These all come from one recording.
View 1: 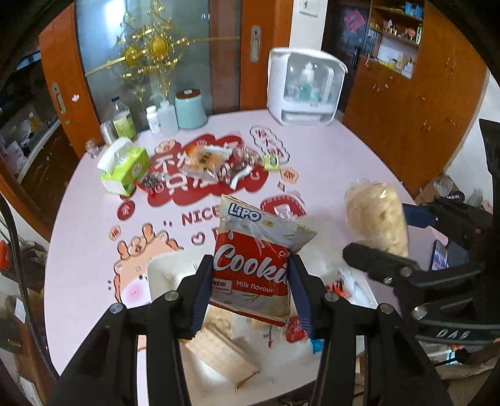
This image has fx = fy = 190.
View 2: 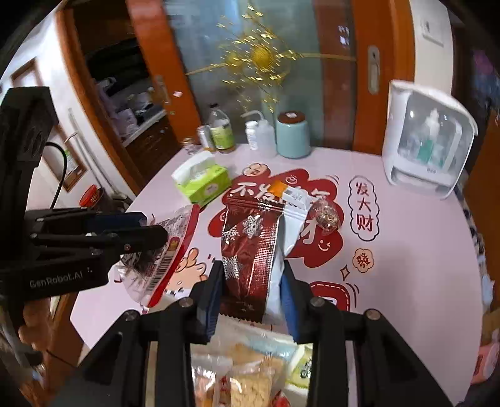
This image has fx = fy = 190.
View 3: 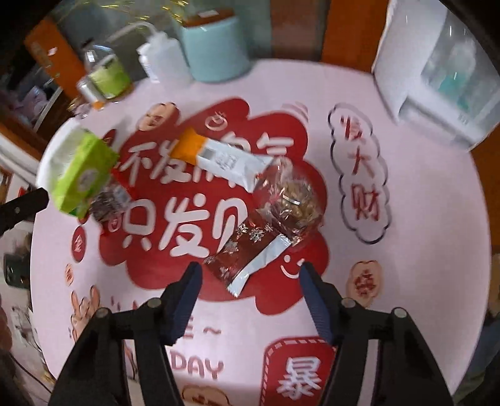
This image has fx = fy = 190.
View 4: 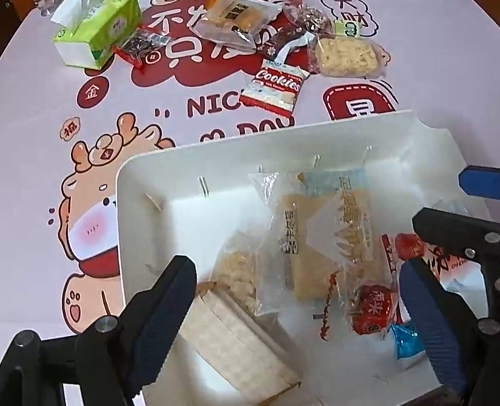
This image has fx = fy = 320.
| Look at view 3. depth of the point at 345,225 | 0.205m |
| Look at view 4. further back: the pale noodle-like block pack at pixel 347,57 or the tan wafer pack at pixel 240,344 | the pale noodle-like block pack |
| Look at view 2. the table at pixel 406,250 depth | 0.323m |
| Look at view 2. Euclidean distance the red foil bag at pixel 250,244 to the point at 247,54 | 0.646m |
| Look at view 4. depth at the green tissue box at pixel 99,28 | 0.384m |
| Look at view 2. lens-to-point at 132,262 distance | 0.137m |
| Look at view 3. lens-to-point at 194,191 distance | 0.232m |
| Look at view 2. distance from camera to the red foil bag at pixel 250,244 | 0.112m |
